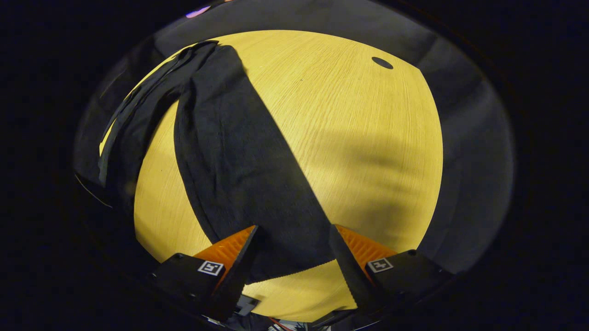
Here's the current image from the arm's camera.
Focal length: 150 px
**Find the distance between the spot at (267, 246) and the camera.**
15.2 centimetres, roughly.

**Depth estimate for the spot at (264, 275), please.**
It's roughly 14.7 centimetres from the lens.

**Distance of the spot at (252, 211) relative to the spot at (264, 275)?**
My estimate is 9.3 centimetres.

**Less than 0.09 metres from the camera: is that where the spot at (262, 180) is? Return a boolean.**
false

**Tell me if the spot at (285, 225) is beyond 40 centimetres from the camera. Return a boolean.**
false

